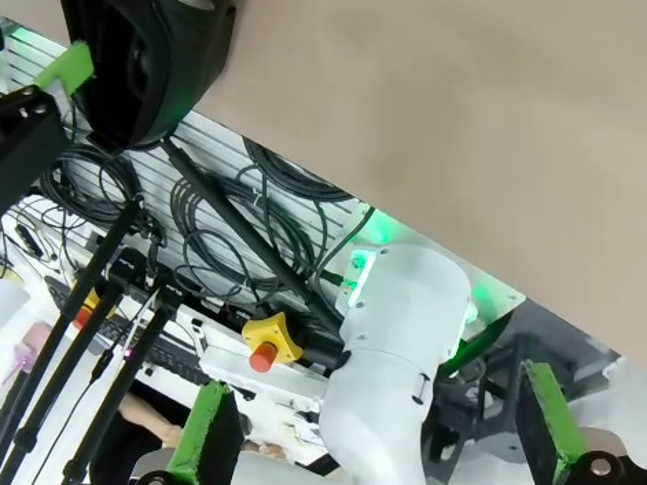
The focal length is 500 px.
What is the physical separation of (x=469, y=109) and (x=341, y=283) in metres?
0.373

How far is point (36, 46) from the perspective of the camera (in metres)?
0.589

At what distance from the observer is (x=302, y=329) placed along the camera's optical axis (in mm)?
848

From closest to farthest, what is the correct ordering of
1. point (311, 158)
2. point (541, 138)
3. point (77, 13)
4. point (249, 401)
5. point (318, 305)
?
point (77, 13), point (541, 138), point (311, 158), point (318, 305), point (249, 401)

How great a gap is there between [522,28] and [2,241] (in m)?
1.102

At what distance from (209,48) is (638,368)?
1.846 metres

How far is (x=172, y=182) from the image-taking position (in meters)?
0.702

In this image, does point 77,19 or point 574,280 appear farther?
point 574,280

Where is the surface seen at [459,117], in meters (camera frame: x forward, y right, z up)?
(0.291, 0.082, 0.078)

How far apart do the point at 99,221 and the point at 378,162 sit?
2.108 feet

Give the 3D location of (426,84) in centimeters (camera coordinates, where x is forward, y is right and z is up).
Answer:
(28.4, 6.0, 9.5)

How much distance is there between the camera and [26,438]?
651mm

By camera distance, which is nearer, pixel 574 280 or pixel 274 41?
pixel 274 41

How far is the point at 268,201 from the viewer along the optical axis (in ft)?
2.106

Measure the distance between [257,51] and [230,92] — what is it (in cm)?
4.6

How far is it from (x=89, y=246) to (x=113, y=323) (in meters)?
0.171

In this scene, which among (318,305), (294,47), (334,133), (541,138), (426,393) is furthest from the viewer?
(318,305)

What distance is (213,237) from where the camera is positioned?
0.759 metres

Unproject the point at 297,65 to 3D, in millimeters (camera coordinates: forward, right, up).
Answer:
(309, -18, 115)

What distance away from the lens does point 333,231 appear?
0.647 m

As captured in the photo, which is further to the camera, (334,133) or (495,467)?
(495,467)

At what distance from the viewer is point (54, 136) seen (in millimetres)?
215

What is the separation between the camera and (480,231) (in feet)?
1.159
